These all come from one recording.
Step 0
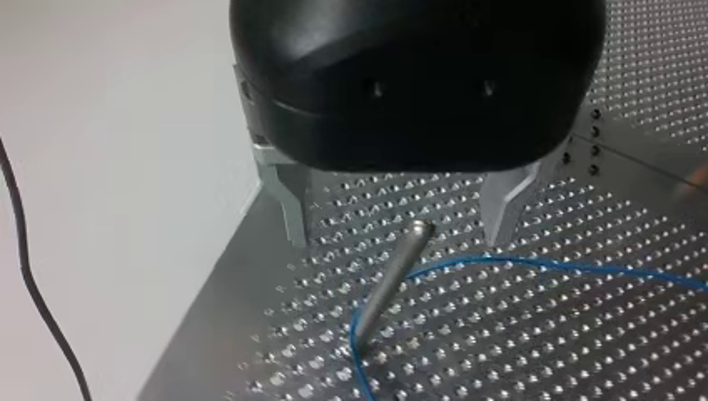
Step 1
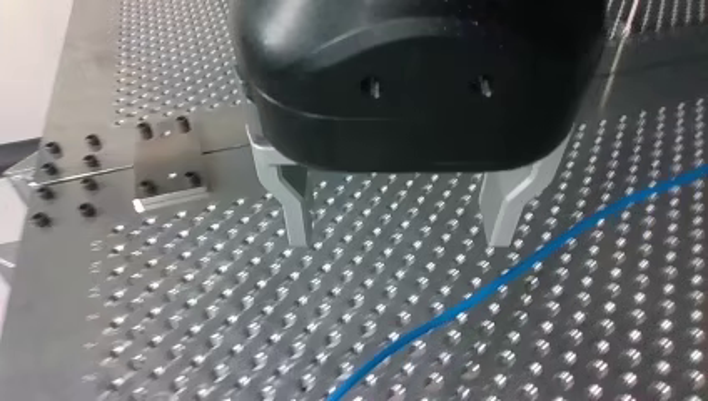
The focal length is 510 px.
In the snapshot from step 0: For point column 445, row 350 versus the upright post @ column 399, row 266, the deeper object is point column 445, row 350.
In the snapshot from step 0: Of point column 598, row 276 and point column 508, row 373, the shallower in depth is point column 508, row 373.
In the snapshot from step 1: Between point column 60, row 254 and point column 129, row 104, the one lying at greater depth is point column 129, row 104.
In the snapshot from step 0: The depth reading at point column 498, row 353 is fifteen inches.
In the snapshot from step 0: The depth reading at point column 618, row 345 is sixteen inches.
